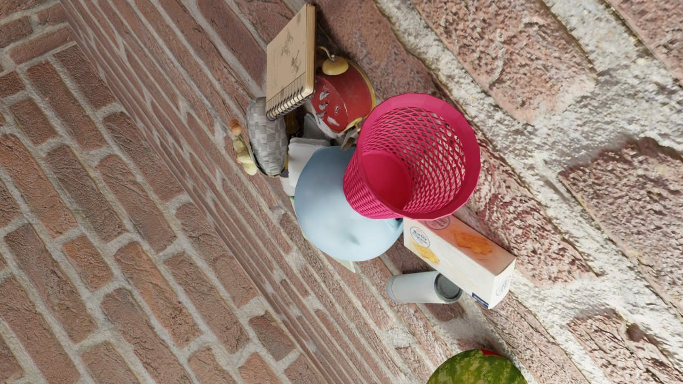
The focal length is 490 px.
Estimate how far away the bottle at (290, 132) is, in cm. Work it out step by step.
Edge pixels: (286, 114), (287, 169)
Physical size across the view ≈ 13.2 cm
Size in the image = √((287 - 286)² + (169 - 114)²) = 55 px
Distance from the camera = focal length × physical size / size in the image = 490 × 13.2 / 55 = 117.6 cm
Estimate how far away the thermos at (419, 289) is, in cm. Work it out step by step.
Edge pixels: (385, 288), (461, 289)
Physical size across the view ≈ 16.4 cm
Size in the image = √((461 - 385)² + (289 - 288)²) = 76 px
Distance from the camera = focal length × physical size / size in the image = 490 × 16.4 / 76 = 105.7 cm
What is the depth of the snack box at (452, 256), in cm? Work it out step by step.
Edge pixels: (404, 218), (507, 294)
Physical size across the view ≈ 22.9 cm
Size in the image = √((507 - 404)² + (294 - 218)²) = 128 px
Distance from the camera = focal length × physical size / size in the image = 490 × 22.9 / 128 = 87.7 cm
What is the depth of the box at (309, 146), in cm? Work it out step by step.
Edge pixels: (329, 140), (290, 185)
Physical size across the view ≈ 14.0 cm
Size in the image = √((329 - 290)² + (185 - 140)²) = 60 px
Distance from the camera = focal length × physical size / size in the image = 490 × 14.0 / 60 = 114.3 cm
